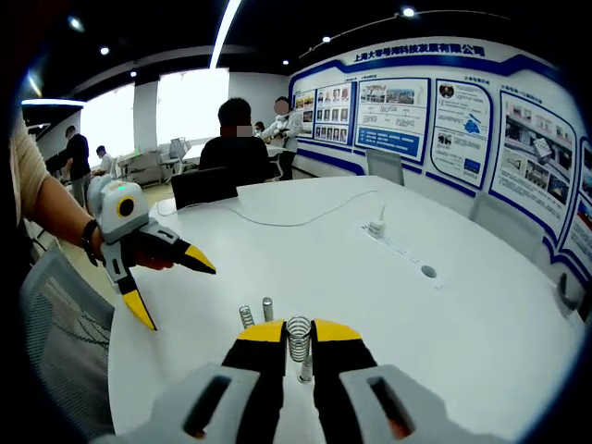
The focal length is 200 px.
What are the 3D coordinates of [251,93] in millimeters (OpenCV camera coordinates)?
(-1171, -3264, 3787)

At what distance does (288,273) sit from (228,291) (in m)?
0.108

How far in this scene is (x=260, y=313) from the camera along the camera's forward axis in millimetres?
257

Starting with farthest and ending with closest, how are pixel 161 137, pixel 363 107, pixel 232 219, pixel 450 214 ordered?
pixel 161 137
pixel 363 107
pixel 450 214
pixel 232 219

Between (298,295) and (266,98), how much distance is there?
5053 mm

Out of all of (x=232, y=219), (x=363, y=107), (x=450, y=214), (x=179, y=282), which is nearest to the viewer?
(x=179, y=282)

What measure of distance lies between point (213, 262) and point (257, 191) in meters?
0.428

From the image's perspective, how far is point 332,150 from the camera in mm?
3207

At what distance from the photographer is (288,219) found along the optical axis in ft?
1.718

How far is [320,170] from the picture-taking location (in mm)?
3694

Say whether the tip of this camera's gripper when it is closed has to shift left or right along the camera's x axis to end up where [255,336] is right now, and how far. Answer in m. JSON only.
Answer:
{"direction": "left", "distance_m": 0.024}

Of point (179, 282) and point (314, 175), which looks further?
point (314, 175)

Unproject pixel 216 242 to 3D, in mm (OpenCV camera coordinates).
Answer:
(-184, 31, 406)

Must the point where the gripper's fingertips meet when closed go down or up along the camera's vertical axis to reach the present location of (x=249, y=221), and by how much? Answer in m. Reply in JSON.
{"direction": "up", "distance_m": 0.081}

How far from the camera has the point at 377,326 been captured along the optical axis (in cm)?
23.9

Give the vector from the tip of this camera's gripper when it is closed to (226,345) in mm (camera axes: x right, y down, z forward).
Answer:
(-97, 87, 78)

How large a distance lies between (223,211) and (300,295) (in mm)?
382

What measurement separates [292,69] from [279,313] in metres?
5.196

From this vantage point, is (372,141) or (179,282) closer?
(179,282)

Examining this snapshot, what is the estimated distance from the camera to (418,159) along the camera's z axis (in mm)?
1823

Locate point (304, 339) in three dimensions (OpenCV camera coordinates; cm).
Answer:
(0.3, 7.1, 11.1)

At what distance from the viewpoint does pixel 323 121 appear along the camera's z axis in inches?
126.35

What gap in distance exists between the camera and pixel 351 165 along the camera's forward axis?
2.902 metres

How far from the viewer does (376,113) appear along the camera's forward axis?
7.007 ft

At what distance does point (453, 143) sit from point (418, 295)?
1977 mm

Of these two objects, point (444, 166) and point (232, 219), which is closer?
point (232, 219)

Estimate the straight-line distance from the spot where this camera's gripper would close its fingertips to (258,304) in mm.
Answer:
167
